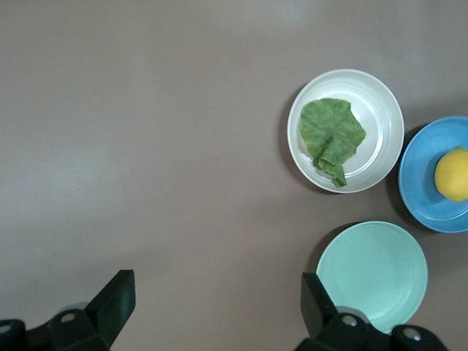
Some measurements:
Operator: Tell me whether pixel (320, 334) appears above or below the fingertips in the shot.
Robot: below
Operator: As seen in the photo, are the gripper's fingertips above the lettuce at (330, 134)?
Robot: no
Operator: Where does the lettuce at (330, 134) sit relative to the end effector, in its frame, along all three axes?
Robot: right by 6.4 inches, then up by 4.2 inches, then forward by 12.1 inches
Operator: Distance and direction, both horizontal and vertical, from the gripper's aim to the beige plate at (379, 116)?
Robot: right by 9.9 inches, then up by 5.5 inches
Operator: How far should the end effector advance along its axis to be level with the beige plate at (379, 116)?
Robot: about 12.7 inches
